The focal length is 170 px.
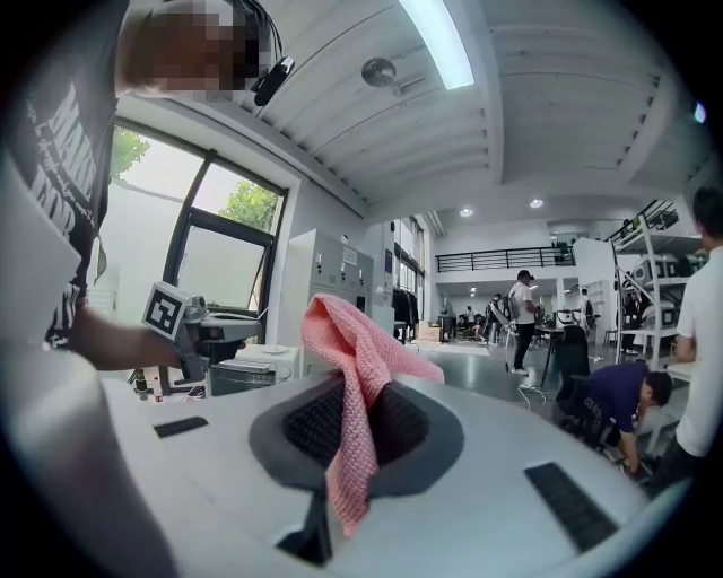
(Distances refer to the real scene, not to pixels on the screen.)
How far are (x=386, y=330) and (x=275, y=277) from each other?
4.793ft

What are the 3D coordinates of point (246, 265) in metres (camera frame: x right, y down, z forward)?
(-1.203, -0.221, 1.597)

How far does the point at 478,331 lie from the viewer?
5129 mm

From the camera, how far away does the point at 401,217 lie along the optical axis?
7.728 ft

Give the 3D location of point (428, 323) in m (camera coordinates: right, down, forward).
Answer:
(2.253, 1.220, 5.372)

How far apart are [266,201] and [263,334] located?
1.458 m

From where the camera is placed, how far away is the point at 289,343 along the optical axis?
4.200ft

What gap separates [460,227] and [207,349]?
25.867 ft

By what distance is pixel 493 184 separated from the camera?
1509 mm

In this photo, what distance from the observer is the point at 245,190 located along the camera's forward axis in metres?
1.454

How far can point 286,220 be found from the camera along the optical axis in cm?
164.9

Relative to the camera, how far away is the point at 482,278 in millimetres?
5707

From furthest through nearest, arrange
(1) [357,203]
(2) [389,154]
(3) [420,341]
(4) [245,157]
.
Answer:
1. (3) [420,341]
2. (1) [357,203]
3. (2) [389,154]
4. (4) [245,157]

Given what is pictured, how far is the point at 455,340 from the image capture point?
5180 mm

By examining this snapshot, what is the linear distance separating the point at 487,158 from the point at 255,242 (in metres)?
2.661

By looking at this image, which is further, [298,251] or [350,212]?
[350,212]

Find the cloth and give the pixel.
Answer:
[343, 338]

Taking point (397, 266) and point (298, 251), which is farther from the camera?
point (397, 266)
